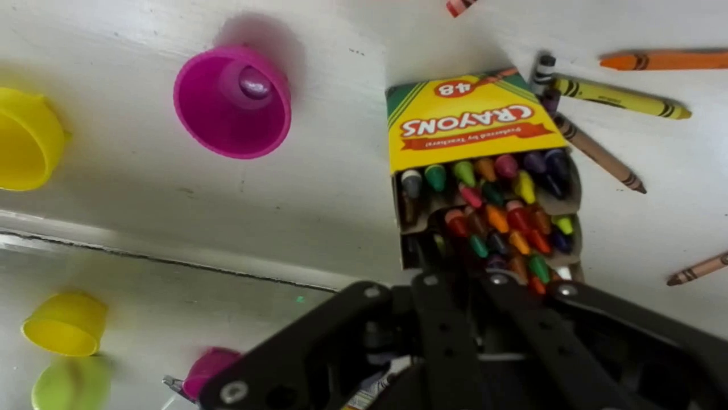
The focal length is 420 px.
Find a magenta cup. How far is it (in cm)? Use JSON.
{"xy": [233, 102], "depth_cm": 24.0}
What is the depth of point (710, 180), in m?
0.279
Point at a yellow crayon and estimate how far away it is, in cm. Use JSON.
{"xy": [623, 100], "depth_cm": 23.6}
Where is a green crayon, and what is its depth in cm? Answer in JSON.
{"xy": [539, 267], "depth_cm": 17.2}
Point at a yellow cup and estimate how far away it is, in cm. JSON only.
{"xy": [25, 139], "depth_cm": 24.2}
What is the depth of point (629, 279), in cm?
34.4
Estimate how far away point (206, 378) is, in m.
0.388
